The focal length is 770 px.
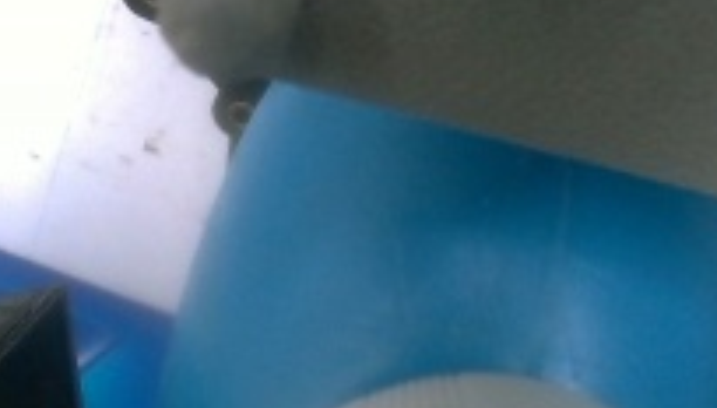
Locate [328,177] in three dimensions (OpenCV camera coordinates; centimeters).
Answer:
(-0.3, -0.2, 7.7)

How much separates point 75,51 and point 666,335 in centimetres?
33.8

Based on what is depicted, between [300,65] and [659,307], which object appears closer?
[300,65]

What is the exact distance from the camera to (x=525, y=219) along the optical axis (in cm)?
7.1

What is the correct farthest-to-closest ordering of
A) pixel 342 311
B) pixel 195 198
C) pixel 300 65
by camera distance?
1. pixel 195 198
2. pixel 342 311
3. pixel 300 65

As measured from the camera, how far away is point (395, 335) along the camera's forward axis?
0.069 meters

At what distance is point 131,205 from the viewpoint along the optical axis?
0.369 metres

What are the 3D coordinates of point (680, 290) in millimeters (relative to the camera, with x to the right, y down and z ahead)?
(31, 8, 75)

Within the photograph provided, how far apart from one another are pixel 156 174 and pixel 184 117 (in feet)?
0.100

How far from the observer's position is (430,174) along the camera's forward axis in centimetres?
7.3

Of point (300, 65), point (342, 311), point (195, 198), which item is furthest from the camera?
point (195, 198)

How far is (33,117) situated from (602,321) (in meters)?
0.348

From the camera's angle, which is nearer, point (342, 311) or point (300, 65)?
point (300, 65)

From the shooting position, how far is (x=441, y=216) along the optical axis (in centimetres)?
7.1

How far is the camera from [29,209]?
1.218 ft

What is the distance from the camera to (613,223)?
0.237ft

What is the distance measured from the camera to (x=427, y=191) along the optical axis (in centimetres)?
7.2

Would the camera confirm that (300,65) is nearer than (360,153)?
Yes

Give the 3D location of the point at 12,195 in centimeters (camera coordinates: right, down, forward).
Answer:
(-17.0, -0.4, 37.1)

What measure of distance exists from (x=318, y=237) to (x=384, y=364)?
0.014m

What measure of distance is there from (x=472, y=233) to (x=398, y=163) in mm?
10

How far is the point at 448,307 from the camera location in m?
0.069
